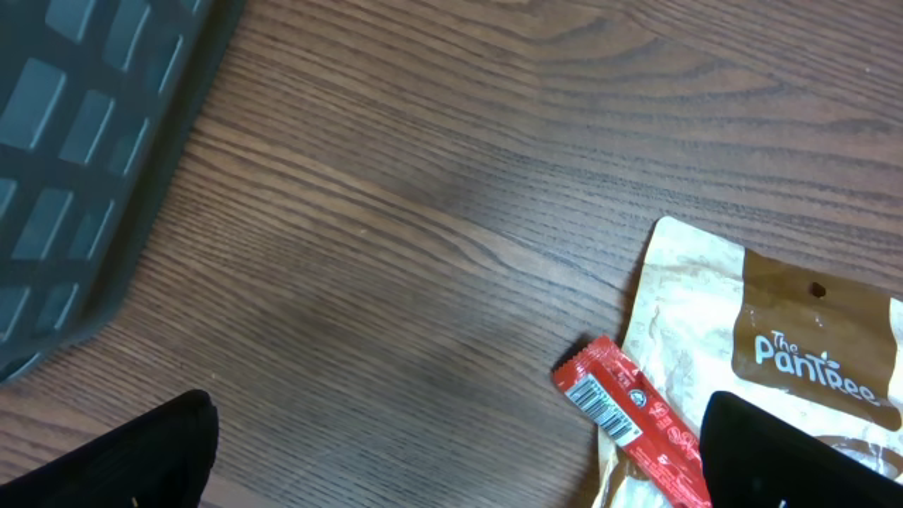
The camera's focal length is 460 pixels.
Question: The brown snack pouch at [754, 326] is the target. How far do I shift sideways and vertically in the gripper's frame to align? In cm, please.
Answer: Go 13.6 centimetres right and 4.7 centimetres down.

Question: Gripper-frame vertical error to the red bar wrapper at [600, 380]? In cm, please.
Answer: Shift 6.9 centimetres down.

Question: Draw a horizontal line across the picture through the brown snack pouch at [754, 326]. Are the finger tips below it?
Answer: Yes.

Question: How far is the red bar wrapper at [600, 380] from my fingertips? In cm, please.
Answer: My estimate: 13.2 centimetres.

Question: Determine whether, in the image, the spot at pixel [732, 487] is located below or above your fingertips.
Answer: In the image, the spot at pixel [732, 487] is below the fingertips.

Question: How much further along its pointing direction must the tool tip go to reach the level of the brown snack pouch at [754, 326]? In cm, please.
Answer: Still 10.0 centimetres.

